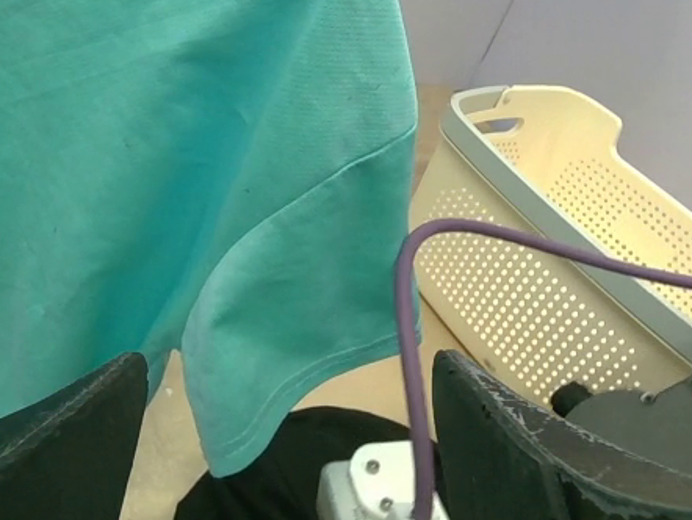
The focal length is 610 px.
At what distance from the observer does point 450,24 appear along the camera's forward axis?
102.0 cm

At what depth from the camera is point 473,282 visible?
1.963 feet

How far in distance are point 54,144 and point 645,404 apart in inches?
9.97

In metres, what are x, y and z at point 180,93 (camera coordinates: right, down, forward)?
(-0.063, -0.063, 0.227)

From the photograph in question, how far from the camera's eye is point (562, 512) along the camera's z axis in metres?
0.07

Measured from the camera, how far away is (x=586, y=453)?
0.09 meters

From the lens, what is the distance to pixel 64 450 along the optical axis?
0.10 meters

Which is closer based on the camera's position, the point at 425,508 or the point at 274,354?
the point at 425,508

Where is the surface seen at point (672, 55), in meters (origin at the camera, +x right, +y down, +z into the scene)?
(0.452, -0.283, 0.855)

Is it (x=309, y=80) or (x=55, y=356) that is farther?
(x=55, y=356)

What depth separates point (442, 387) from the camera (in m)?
0.14

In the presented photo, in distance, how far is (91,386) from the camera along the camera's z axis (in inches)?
4.50

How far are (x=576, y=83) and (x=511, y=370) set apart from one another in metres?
0.58

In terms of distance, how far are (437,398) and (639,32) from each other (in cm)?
91.8

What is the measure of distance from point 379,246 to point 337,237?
1.9 cm

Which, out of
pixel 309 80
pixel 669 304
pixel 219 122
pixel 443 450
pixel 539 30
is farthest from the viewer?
pixel 539 30

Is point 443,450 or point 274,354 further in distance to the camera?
point 274,354

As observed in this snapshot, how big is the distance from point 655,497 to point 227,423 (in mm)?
223

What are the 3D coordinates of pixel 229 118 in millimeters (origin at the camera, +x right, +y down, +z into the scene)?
(-45, -55, 234)

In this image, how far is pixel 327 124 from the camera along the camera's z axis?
0.22 meters

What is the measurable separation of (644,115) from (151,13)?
2.812 feet

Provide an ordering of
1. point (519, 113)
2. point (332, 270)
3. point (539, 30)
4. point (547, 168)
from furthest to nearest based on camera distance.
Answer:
point (539, 30)
point (547, 168)
point (519, 113)
point (332, 270)

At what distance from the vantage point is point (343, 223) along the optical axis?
9.58 inches
